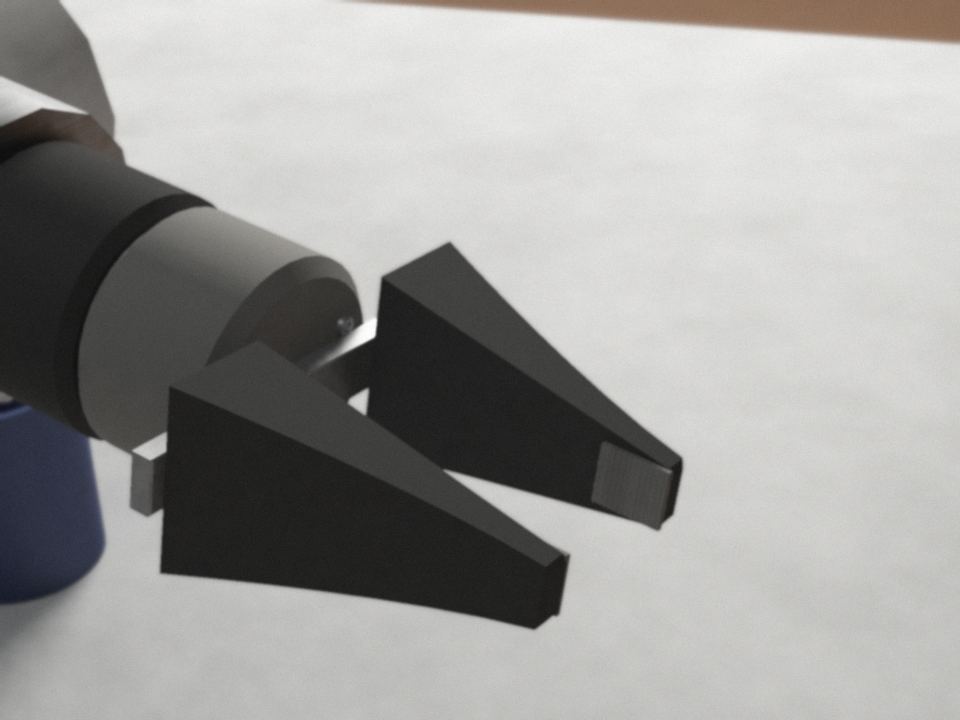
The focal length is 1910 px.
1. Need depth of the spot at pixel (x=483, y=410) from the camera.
About 429 mm from the camera.
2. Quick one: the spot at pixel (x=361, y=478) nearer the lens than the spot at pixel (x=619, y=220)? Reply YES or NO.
YES
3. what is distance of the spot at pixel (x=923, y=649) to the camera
Maybe 680 mm.
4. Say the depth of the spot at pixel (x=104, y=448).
I'd say 813 mm.
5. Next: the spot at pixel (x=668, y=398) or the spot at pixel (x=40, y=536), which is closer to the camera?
That would be the spot at pixel (x=40, y=536).
